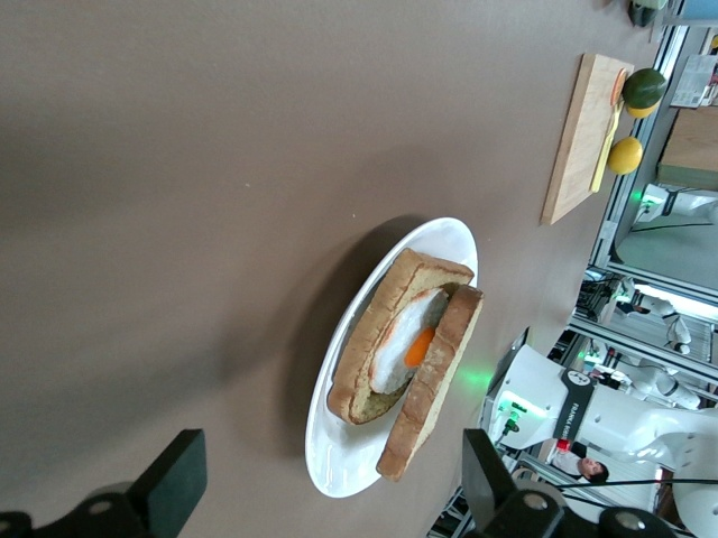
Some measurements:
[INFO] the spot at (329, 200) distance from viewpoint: 10 inches
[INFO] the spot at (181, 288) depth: 7 inches
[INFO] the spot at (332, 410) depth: 12 inches
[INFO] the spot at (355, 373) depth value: 11 inches
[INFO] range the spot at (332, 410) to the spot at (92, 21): 10 inches
